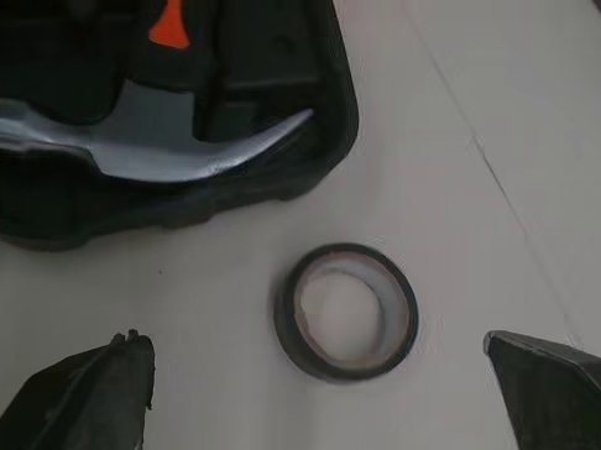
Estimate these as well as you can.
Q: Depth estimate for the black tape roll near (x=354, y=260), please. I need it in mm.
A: 202
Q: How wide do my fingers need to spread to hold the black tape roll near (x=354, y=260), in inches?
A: 2.3
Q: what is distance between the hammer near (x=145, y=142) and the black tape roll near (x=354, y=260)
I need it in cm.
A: 9.2
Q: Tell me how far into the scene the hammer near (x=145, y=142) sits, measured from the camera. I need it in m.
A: 0.171
